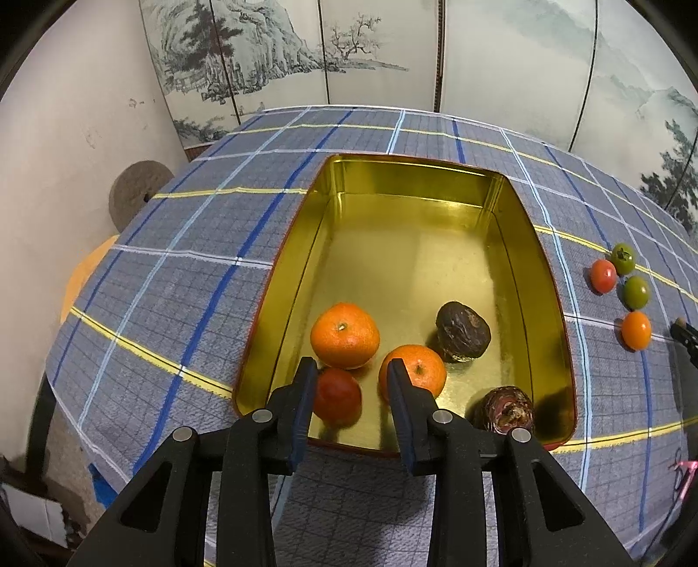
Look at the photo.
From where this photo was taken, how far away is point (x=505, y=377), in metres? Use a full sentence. Relative to the camera, point (x=505, y=377) sits at a depth of 0.154 m.
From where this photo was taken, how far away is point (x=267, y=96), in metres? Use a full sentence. Relative to the camera, point (x=267, y=96) sits at a depth of 0.941 m.
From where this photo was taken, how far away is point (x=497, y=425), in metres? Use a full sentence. Relative to the camera, point (x=497, y=425) sits at a depth of 0.116 m.
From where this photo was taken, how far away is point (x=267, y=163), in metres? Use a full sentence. Relative to the camera, point (x=267, y=163) sits at a depth of 0.333 m.
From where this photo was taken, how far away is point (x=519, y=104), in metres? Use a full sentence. Relative to the camera, point (x=519, y=104) sits at a depth of 0.554 m.
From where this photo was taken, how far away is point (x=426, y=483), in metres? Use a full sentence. Relative to the camera, point (x=426, y=483) sits at a depth of 0.122 m.
